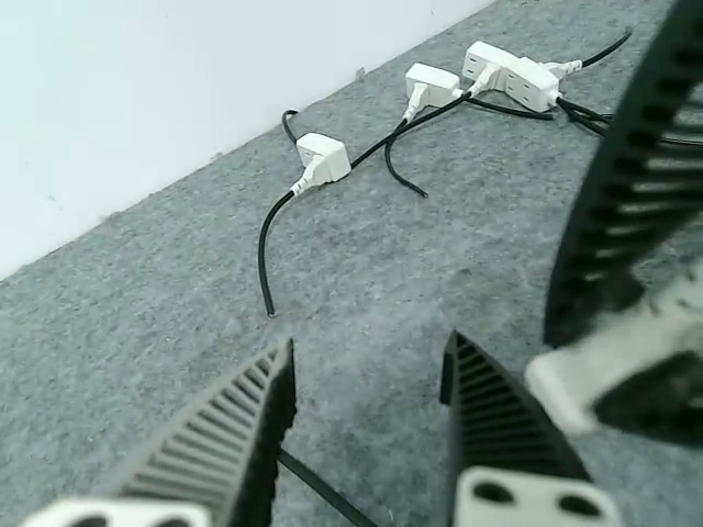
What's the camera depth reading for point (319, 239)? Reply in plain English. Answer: The depth of point (319, 239) is 36.8 cm.
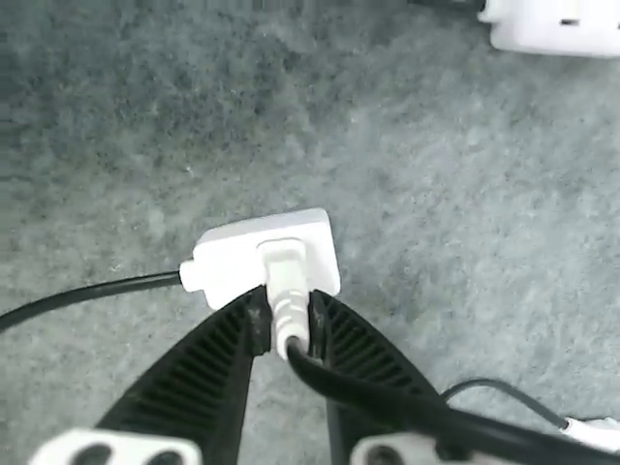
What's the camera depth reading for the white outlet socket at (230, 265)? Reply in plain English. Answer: The depth of the white outlet socket at (230, 265) is 14.3 cm.
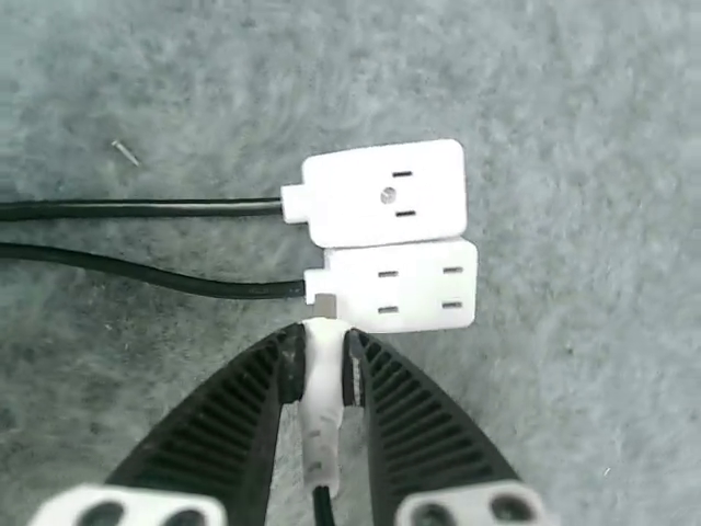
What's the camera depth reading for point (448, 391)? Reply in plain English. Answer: The depth of point (448, 391) is 19.6 cm.
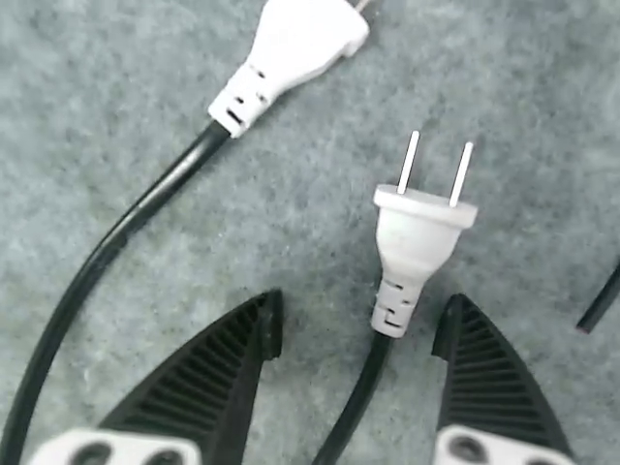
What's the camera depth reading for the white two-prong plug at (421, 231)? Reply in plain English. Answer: The depth of the white two-prong plug at (421, 231) is 11.5 cm.
